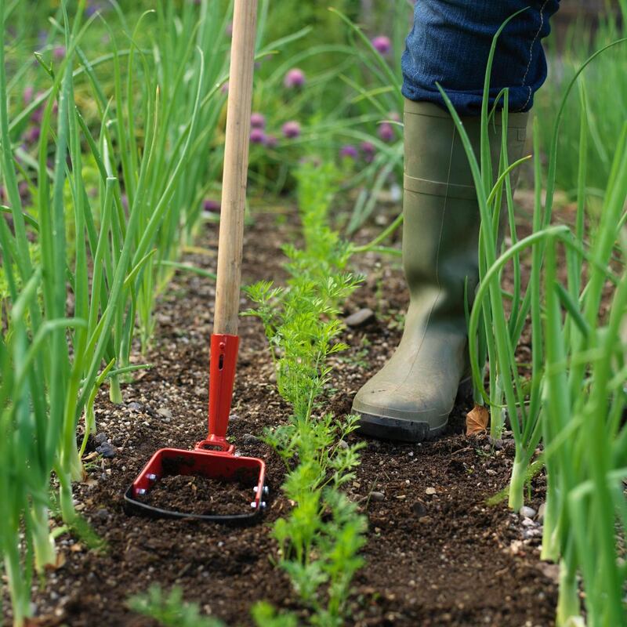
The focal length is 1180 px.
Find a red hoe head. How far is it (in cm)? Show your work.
Location: (205, 453)
Opposite edges: (183, 517), (238, 338)
Apparent span = √((238 - 183)² + (517 - 338)²) = 187 px
True span ≈ 18.7 cm
Depth = focal length × true span / apparent span = 1180 × 18.7 / 187 = 118.0 cm
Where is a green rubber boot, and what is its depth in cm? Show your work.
Location: (433, 276)
Opposite edges: (407, 440), (463, 118)
Apparent span = √((463 - 407)² + (440 - 118)²) = 327 px
True span ≈ 37.7 cm
Depth = focal length × true span / apparent span = 1180 × 37.7 / 327 = 136.0 cm
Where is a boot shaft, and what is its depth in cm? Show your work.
Location: (445, 204)
Opposite edges: (433, 312), (451, 117)
Apparent span = √((451 - 433)² + (312 - 117)²) = 196 px
True span ≈ 22.6 cm
Depth = focal length × true span / apparent span = 1180 × 22.6 / 196 = 136.1 cm
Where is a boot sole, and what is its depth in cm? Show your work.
Location: (406, 425)
Opposite edges: (360, 434), (471, 393)
Apparent span = √((471 - 360)² + (434 - 393)²) = 118 px
True span ≈ 13.0 cm
Depth = focal length × true span / apparent span = 1180 × 13.0 / 118 = 130.0 cm
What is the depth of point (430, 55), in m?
1.29
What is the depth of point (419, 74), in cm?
131.2
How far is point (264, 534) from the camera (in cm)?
109.9
